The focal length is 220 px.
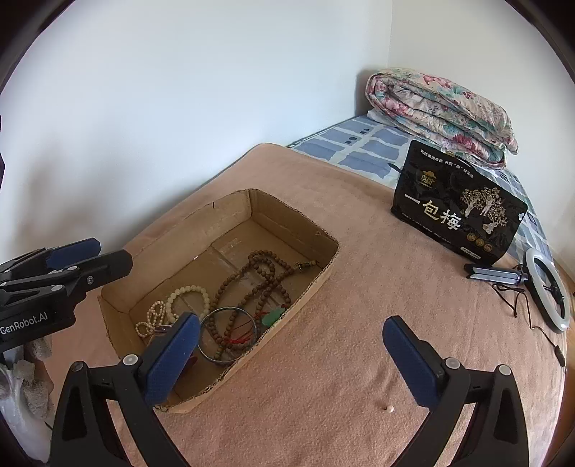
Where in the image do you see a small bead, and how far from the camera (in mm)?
(389, 408), 175 mm

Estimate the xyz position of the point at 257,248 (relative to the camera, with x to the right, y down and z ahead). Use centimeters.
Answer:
(-4.5, -0.2, 31.0)

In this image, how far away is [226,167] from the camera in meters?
0.468

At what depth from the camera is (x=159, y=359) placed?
66mm

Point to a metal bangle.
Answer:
[228, 335]

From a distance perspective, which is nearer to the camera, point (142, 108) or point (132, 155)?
point (142, 108)

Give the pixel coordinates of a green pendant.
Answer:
(275, 315)

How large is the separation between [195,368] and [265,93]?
560 millimetres

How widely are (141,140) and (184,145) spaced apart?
0.092m

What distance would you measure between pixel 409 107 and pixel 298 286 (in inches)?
36.63

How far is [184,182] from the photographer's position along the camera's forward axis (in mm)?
396

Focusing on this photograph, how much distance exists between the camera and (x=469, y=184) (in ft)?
0.818

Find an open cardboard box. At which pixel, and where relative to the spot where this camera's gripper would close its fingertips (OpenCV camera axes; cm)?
[294, 211], offset (0.6, -8.4, 14.7)

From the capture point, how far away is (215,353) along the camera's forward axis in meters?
0.215

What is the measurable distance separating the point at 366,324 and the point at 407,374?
183mm

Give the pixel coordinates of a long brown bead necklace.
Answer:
(266,269)

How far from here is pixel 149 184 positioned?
0.329 metres

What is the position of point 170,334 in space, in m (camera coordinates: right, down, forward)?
(-0.052, 0.037, 0.081)

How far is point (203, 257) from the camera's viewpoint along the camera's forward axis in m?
0.299

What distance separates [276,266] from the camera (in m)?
0.290

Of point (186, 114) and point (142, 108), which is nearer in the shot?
point (142, 108)

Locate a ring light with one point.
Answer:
[547,292]

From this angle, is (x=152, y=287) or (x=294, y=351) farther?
(x=152, y=287)
